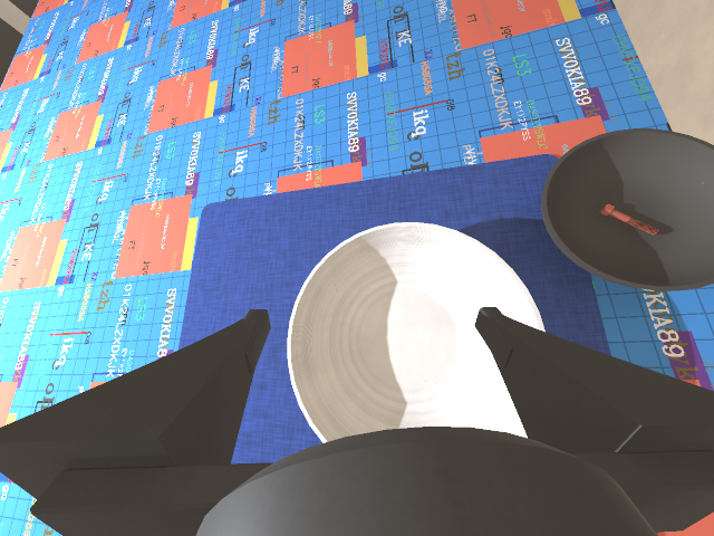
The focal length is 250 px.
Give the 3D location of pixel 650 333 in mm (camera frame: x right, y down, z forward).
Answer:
(213, 47, 183)

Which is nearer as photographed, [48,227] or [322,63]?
[322,63]

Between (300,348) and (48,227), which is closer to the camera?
(300,348)

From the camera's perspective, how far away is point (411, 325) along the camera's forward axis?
0.217 metres

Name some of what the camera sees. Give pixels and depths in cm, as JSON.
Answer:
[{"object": "bolt", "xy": [627, 219], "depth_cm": 19.4}, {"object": "bowl", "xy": [403, 334], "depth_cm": 21.6}]

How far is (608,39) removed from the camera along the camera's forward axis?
24.8 cm

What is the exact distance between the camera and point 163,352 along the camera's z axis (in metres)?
0.276

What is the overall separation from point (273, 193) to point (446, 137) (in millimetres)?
198

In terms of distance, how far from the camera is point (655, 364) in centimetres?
17.8

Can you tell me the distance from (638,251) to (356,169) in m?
0.250

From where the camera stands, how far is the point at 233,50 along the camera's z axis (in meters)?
0.383

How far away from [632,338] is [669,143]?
0.147m

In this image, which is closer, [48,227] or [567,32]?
[567,32]

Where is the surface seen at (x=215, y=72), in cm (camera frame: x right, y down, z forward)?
(-21.3, -29.5, 38.0)

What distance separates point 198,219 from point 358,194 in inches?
8.08

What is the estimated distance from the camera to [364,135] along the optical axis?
0.287 meters

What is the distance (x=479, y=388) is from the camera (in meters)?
0.186

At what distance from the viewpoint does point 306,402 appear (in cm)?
18.8
